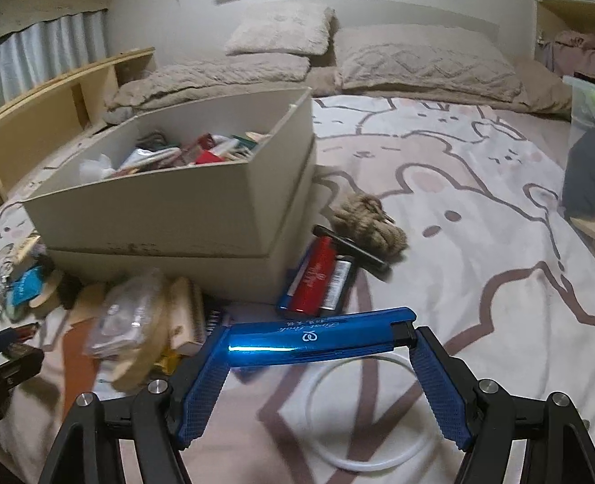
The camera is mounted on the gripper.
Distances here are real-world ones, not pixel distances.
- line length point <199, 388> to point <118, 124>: 47.8 inches
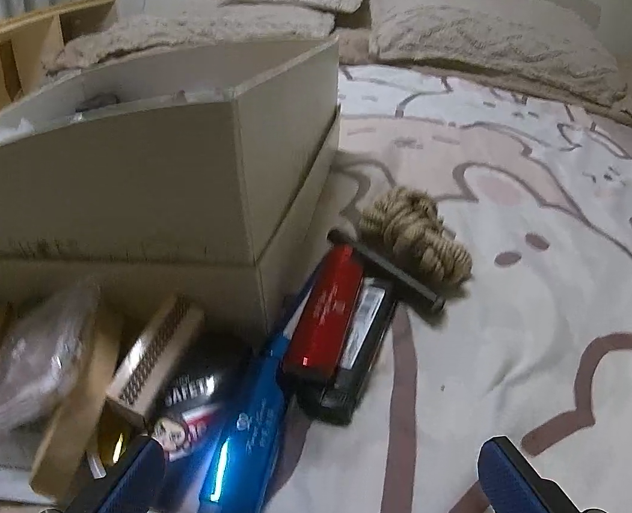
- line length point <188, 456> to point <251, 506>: 1.3 inches
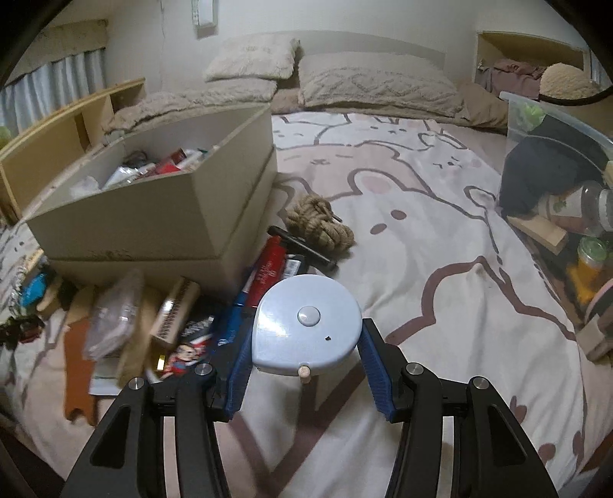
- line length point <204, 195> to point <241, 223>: 2.6 inches
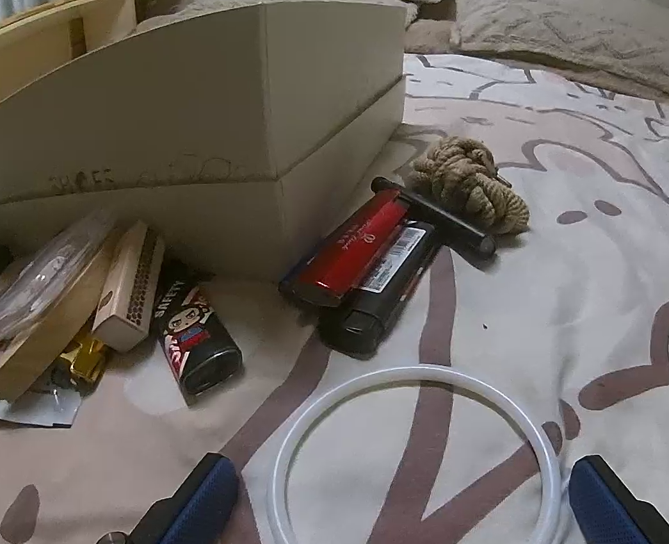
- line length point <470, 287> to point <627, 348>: 2.8 inches
